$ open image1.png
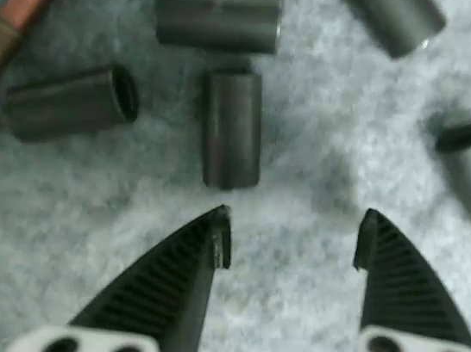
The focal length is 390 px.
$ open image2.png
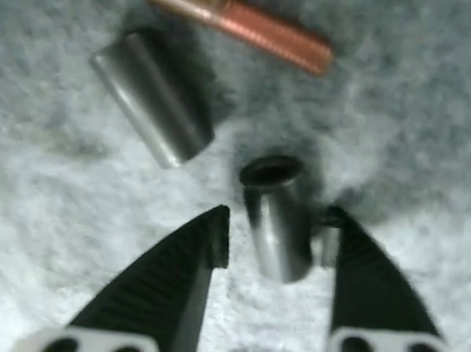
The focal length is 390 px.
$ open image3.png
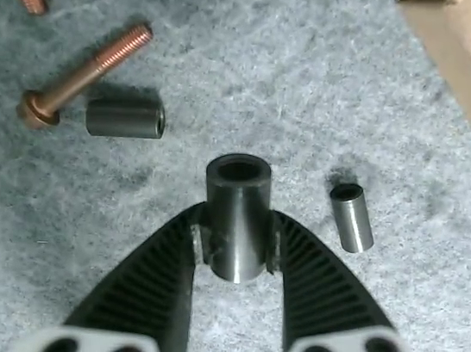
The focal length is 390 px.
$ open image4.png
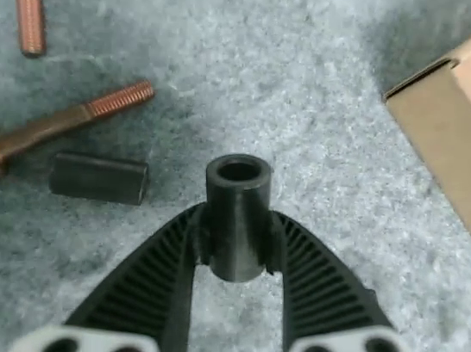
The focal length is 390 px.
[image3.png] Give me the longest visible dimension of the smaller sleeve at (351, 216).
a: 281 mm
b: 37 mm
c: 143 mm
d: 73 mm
b

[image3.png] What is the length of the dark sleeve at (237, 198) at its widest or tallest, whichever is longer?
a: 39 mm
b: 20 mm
a

